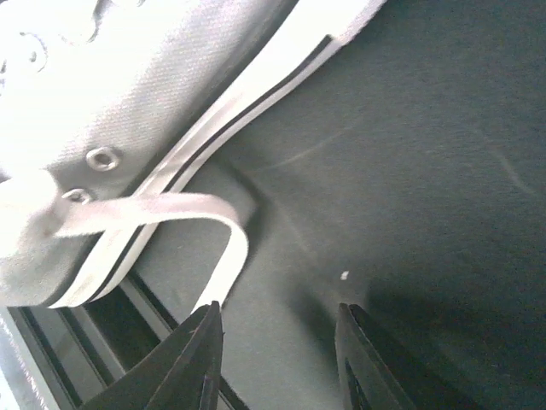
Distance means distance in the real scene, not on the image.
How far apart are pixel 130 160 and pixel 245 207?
44 mm

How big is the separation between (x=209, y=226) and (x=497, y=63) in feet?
0.355

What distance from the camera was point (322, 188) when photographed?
11.2 centimetres

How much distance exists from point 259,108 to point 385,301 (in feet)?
0.243

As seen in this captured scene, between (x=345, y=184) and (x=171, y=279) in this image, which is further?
(x=171, y=279)

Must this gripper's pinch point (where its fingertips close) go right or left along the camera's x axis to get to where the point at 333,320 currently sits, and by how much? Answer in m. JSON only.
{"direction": "right", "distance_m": 0.018}

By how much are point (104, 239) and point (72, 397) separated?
0.362 feet

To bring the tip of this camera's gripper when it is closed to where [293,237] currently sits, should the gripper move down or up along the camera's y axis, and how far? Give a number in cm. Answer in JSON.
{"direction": "up", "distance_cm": 2.2}

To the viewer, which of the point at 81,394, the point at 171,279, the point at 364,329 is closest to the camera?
the point at 364,329

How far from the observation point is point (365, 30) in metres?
0.106

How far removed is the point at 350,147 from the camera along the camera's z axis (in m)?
0.108

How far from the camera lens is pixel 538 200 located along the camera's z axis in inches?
3.30

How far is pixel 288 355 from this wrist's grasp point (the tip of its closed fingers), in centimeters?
3.0

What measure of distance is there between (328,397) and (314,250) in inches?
1.93

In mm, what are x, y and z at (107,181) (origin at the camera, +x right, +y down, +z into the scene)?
(-52, -8, 106)

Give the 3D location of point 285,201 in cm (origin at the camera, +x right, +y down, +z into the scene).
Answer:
(0.6, -0.2, 11.9)

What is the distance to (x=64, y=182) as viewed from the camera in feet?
0.321

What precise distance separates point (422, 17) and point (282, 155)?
0.195 ft

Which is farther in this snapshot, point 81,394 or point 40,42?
point 81,394

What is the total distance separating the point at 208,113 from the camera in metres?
0.106

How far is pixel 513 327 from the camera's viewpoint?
86mm

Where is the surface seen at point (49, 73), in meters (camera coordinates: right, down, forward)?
(-0.057, -0.034, 0.085)

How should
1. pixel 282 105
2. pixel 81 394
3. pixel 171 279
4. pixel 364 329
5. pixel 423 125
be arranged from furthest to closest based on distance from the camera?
1. pixel 81 394
2. pixel 171 279
3. pixel 282 105
4. pixel 423 125
5. pixel 364 329

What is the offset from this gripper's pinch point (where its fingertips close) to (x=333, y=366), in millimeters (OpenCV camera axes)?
(18, 20, 14)

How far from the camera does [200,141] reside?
0.113 m

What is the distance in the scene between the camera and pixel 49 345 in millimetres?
186

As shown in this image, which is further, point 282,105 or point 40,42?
point 282,105
